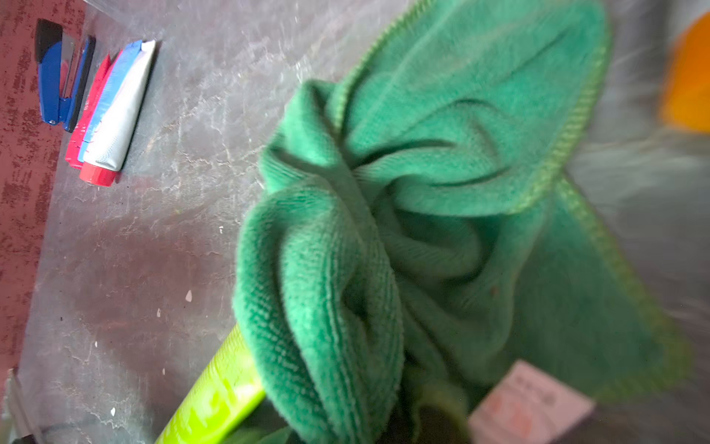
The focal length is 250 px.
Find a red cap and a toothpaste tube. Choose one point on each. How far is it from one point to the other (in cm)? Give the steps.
Red cap: at (94, 174), depth: about 27.6 cm
Toothpaste tube: at (109, 131), depth: about 27.5 cm
Gap in the image plane: about 4.7 cm
Depth gap = 27.6 - 27.5 = 0.1 cm
Total distance = sqrt(gap in the image plane^2 + depth gap^2) = sqrt(4.7^2 + 0.1^2) = 4.7 cm
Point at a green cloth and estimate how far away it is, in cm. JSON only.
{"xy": [469, 80], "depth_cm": 8.3}
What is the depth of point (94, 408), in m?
0.269
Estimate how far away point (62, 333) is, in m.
0.352
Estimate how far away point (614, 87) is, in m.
0.080
